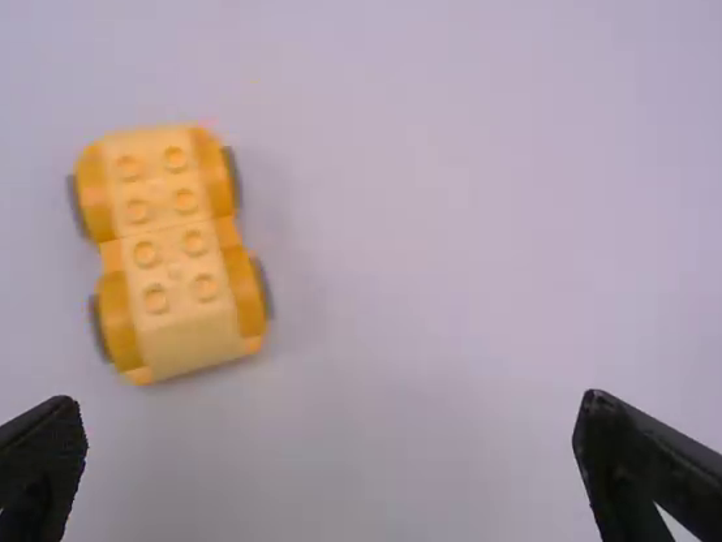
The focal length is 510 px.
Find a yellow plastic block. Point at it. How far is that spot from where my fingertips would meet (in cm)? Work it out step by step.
Where the fingertips would meet: at (328, 422), depth: about 9.5 cm
Yellow plastic block: at (180, 297), depth: about 16.7 cm
Ahead = object depth - fingertip depth = 16.7 - 9.5 = 7.2 cm
Right of the fingertips: about -4.8 cm
Down from the fingertips: about -1.4 cm
Distance = sqrt(ahead^2 + right^2 + down^2) = sqrt(7.2^2 + (-4.8)^2 + (-1.4)^2) = 8.8 cm
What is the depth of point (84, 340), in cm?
19.4
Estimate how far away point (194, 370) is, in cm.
18.2
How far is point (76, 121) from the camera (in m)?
0.22
